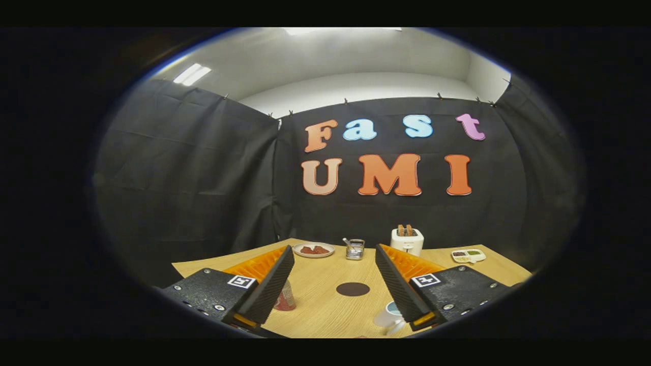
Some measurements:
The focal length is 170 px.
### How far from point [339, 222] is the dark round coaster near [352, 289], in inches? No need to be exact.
26 in

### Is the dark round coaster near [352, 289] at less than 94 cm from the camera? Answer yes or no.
yes

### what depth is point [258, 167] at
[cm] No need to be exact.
130 cm

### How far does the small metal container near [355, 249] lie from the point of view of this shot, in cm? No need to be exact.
72 cm

